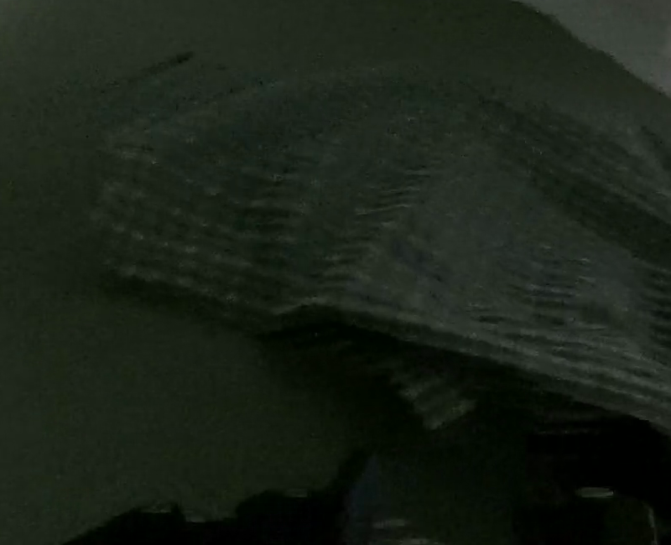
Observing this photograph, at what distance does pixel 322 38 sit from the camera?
0.394 metres

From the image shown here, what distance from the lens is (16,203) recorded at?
295mm

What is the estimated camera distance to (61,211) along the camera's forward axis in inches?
11.73

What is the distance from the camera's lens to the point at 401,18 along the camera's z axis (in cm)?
42.4

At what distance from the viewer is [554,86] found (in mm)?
431

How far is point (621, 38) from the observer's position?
479mm

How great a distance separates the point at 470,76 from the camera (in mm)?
408
